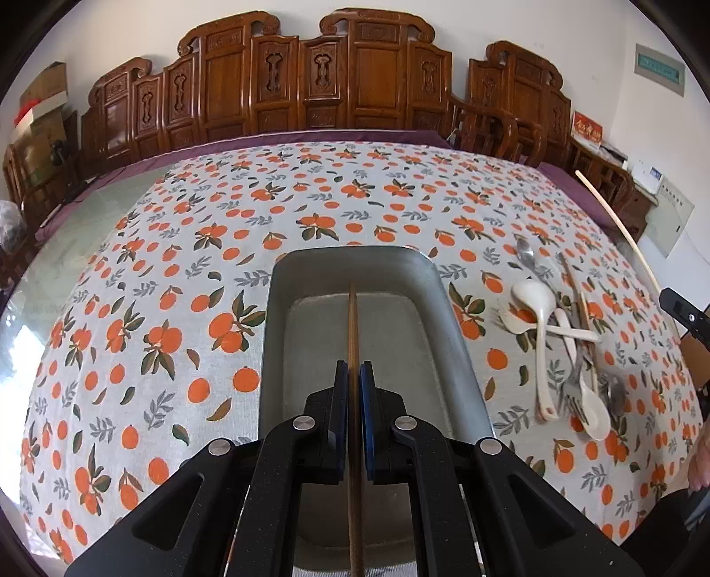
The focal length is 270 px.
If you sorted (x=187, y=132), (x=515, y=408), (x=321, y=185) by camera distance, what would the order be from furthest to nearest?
(x=187, y=132), (x=321, y=185), (x=515, y=408)

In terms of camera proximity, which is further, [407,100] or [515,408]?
[407,100]

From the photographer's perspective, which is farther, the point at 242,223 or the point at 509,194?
the point at 509,194

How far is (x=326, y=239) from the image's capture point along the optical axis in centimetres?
30.6

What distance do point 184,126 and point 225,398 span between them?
4.602ft

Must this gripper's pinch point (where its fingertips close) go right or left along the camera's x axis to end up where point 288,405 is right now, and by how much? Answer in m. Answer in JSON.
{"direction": "left", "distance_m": 0.046}

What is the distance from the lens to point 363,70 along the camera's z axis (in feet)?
2.92

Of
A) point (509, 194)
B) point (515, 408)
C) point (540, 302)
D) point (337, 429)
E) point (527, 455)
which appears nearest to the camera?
point (337, 429)

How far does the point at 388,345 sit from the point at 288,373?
0.08 meters

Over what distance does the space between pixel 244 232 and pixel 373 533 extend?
1.084 feet

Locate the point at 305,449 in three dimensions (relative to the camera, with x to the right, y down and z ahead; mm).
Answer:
(-14, 41, 67)

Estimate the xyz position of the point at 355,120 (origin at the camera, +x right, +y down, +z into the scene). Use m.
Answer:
(0.002, -0.814, 1.028)

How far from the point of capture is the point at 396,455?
0.212ft

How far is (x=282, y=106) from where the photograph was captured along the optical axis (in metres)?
0.96

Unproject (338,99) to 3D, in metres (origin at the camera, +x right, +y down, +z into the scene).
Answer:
(-0.071, -0.898, 0.966)

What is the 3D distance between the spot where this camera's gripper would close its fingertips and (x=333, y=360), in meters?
0.08

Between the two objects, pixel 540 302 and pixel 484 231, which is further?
pixel 484 231

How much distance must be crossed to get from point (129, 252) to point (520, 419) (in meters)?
0.50

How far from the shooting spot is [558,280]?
0.29 m

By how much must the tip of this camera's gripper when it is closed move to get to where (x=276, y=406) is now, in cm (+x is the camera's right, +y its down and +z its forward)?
(-4.9, 3.1, 2.7)

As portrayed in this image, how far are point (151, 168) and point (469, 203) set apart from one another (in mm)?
1213

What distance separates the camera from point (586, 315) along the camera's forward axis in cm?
24.2

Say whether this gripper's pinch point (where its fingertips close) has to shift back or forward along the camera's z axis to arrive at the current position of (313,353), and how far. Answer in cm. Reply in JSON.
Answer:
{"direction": "forward", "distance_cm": 7.7}

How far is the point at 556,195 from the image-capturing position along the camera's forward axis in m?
0.49

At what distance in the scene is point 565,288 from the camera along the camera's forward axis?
0.28 metres

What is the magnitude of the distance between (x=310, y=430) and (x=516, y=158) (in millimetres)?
1070

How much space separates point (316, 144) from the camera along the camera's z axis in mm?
546
